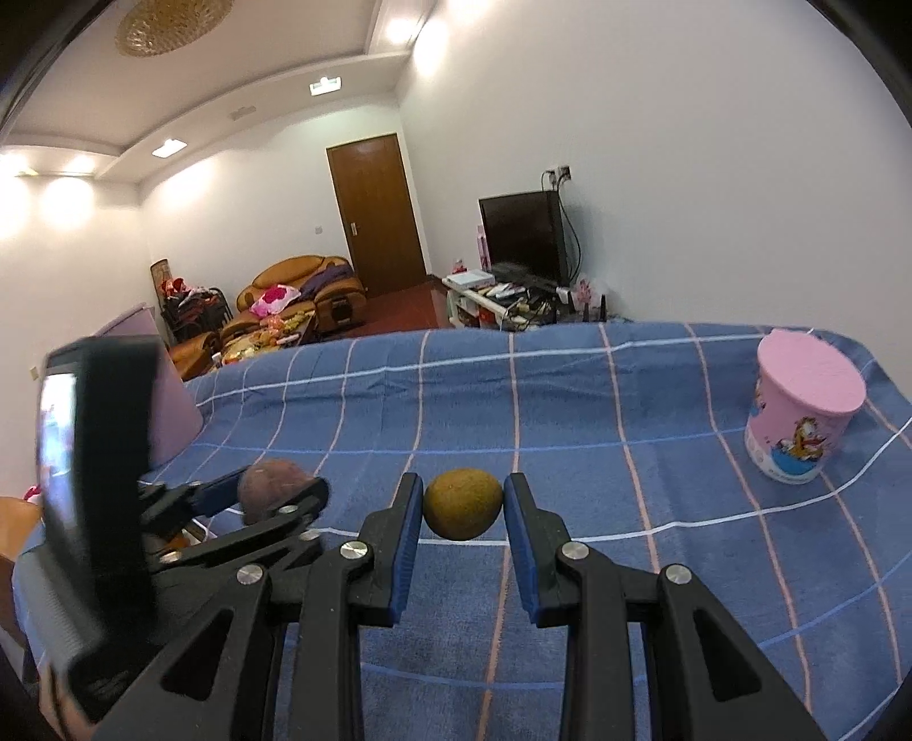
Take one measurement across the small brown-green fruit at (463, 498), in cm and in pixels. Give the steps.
Actual size ≈ 2.5 cm
Edges: (463, 468), (463, 540)
Apparent size = 540 - 468 = 72 px
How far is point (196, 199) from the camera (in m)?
2.870
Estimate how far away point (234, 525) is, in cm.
24.3
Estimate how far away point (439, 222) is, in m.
3.372
